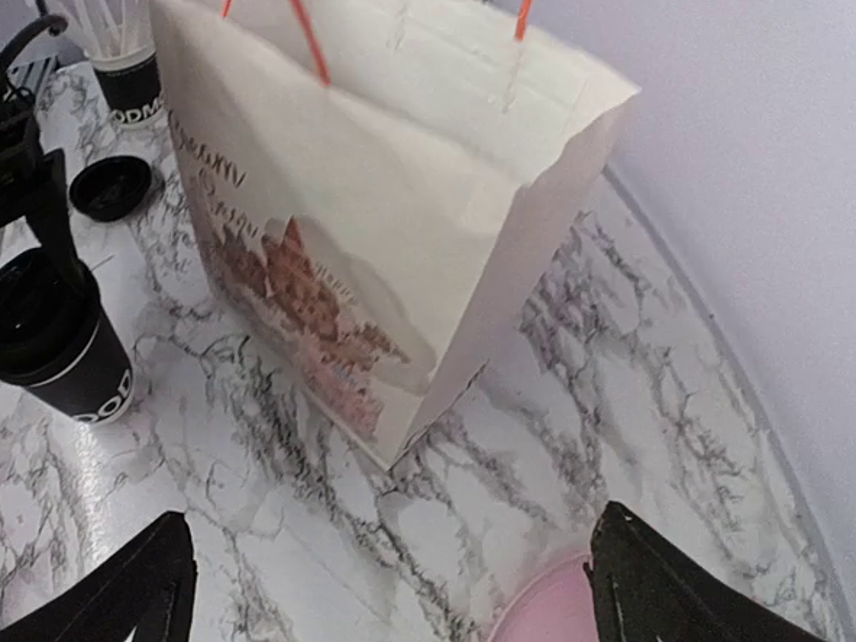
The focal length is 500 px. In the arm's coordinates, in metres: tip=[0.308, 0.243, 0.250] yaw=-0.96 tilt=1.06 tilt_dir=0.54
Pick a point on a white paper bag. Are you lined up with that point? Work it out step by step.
White paper bag: at (383, 213)
Spot straight below the gripper: (346, 578)
Error right in the image: about 0.000 m
Error up in the image: about 0.108 m
Image right, in the arm's axes = (cos(yaw), sin(yaw)) = (cos(-0.96), sin(-0.96)) = (0.574, -0.819)
Image up, in the arm's axes = (-sin(yaw), cos(yaw)) = (0.819, 0.574)
Move = error right * image right + error up * image up = 0.000 * (0.574, -0.819) + 0.108 * (0.819, 0.574) = (0.088, 0.062) m
Target = tip + move = (0.308, 0.243) + (0.088, 0.062) = (0.396, 0.305) m
Length of the move = sqrt(0.088^2 + 0.062^2) = 0.108 m
Lined up (within 0.02 m)? 0.108 >= 0.02, so no
